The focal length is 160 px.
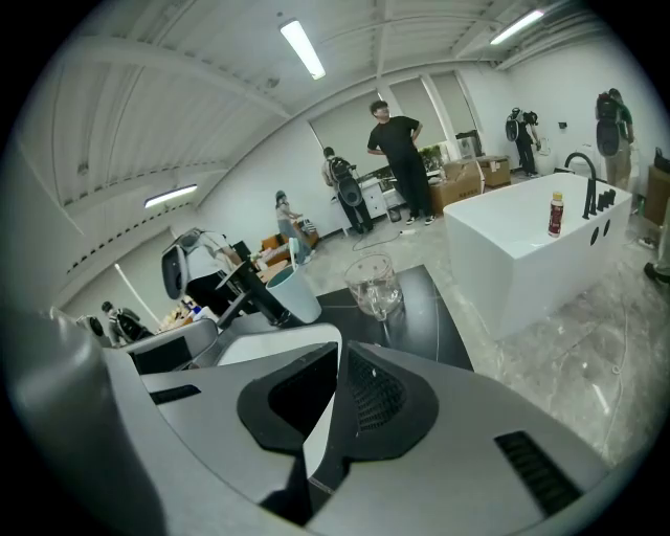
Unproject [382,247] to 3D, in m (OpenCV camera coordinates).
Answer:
(0.534, -0.260, 2.118)

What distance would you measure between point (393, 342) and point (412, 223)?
2444 millimetres

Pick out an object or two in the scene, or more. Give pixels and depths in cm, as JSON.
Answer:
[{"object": "cup", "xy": [295, 293], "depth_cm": 29.7}]

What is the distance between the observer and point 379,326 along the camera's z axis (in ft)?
0.844

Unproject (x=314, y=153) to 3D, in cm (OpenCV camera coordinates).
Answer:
(-60.9, -237.2, 286.4)

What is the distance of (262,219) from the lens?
11.931 feet

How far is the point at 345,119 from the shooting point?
252.5 centimetres

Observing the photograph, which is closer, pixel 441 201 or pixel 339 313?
pixel 339 313

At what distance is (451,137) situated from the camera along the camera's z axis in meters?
2.323

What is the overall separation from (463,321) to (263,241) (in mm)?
4170

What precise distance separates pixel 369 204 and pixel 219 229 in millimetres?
4222

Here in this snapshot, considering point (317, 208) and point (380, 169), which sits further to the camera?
point (317, 208)

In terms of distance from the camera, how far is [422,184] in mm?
1921

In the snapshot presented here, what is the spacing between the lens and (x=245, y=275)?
0.341m

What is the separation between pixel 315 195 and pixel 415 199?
2120mm

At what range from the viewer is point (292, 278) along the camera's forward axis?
0.289 metres

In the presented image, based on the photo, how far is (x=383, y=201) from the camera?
2763 millimetres

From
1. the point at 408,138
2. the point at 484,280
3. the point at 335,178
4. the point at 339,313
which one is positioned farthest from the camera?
the point at 335,178
